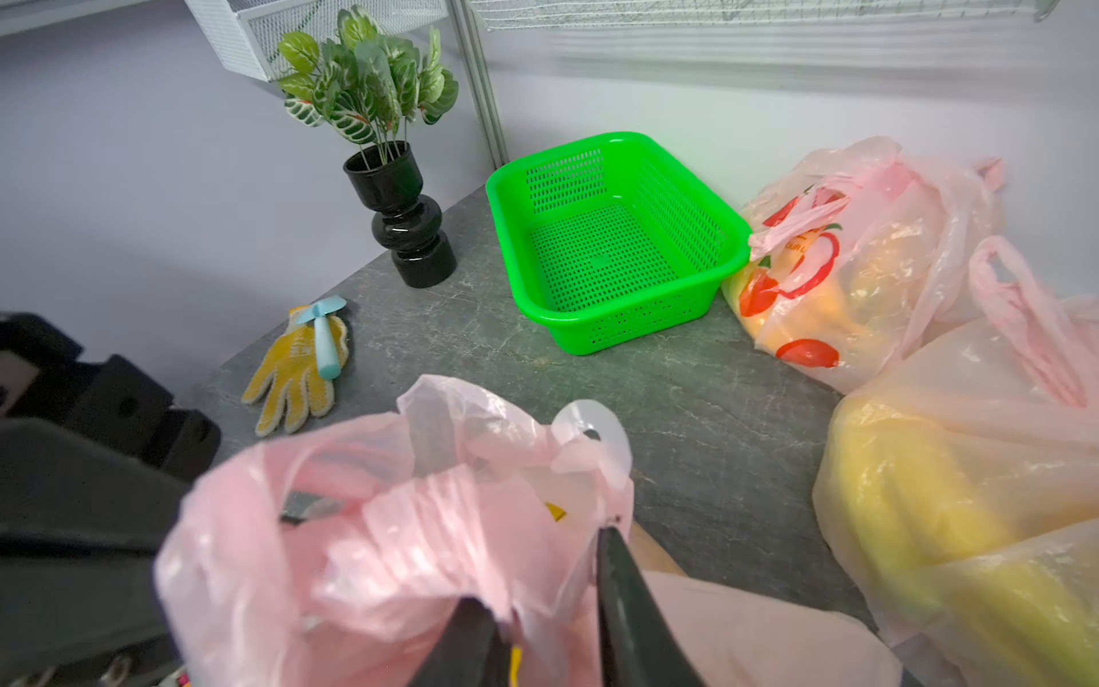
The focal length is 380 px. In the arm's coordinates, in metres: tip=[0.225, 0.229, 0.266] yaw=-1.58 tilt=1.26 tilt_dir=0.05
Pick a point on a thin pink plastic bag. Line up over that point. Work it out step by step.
Thin pink plastic bag: pixel (956, 492)
Spot straight below the gripper: (614, 684)
Error right in the image ≈ 0.215 m
Error up in the image ≈ 0.071 m
Image right, in the arm's axes = (cos(yaw), sin(yaw)) = (cos(-1.58), sin(-1.58)) = (-0.009, -1.000)
Image up, in the arm's axes = (-sin(yaw), cos(yaw)) = (1.000, -0.009)
Move = error right * image right + error up * image up = 0.215 * (-0.009, -1.000) + 0.071 * (1.000, -0.009) = (0.069, -0.216) m
New position = tip + move = (0.225, 0.229) + (0.069, -0.216) = (0.294, 0.013) m
Length of the move = sqrt(0.069^2 + (-0.216)^2) = 0.227 m
Lined up already (within 0.02 m)? 0.227 >= 0.02, so no
